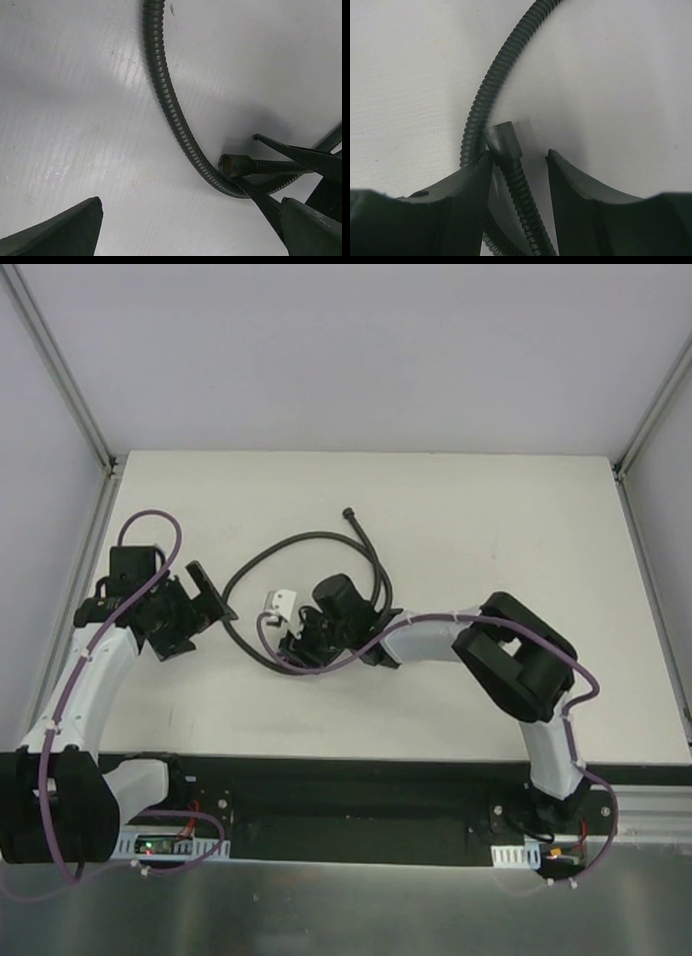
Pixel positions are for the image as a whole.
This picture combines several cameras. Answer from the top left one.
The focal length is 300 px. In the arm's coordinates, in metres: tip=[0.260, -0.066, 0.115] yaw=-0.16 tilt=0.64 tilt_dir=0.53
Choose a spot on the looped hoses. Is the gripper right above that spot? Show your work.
Looped hoses: pixel (168, 95)
Where the gripper would land: (126, 137)
Error right in the image ≈ 0.032 m
Error up in the image ≈ 0.029 m
Image right, in the arm's axes = (cos(yaw), sin(yaw)) = (cos(-0.16), sin(-0.16)) = (0.987, -0.159)
Image up, in the arm's axes = (-sin(yaw), cos(yaw)) = (0.159, 0.987)
Move = error right × image right + error up × image up = 0.032 × (0.987, -0.159) + 0.029 × (0.159, 0.987) = (0.036, 0.024) m
Target = tip + move = (0.260, -0.066) + (0.036, 0.024) = (0.296, -0.042) m
Length of the move = √(0.036² + 0.024²) = 0.043 m
Lined up (within 0.02 m)? 0.043 ≥ 0.02, so no
